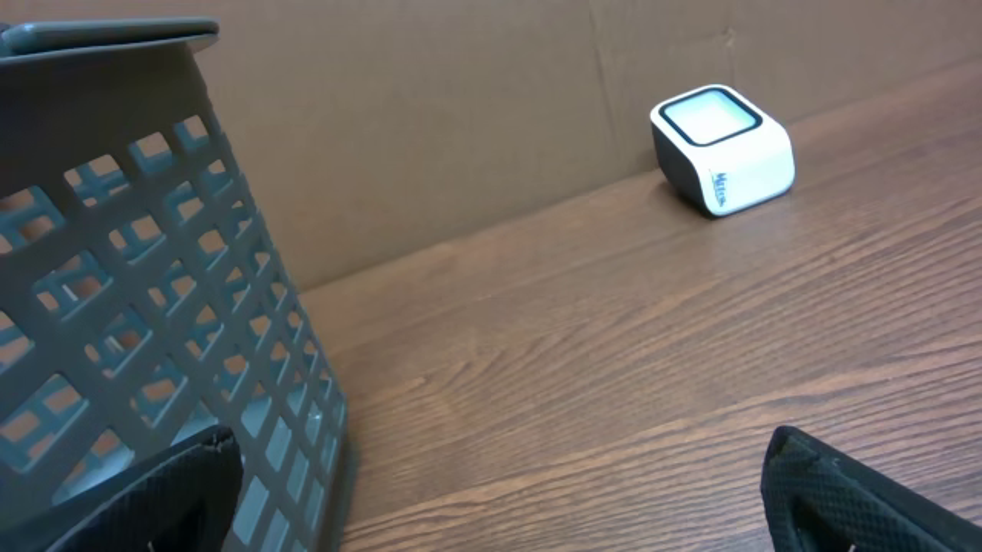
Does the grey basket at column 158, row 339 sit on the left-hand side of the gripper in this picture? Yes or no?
yes

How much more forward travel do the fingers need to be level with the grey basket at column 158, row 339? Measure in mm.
78 mm

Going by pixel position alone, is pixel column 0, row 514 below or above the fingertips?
below

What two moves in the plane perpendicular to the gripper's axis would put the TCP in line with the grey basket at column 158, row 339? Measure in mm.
left: 119 mm and down: 25 mm

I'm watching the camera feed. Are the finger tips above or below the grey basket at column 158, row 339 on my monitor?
below

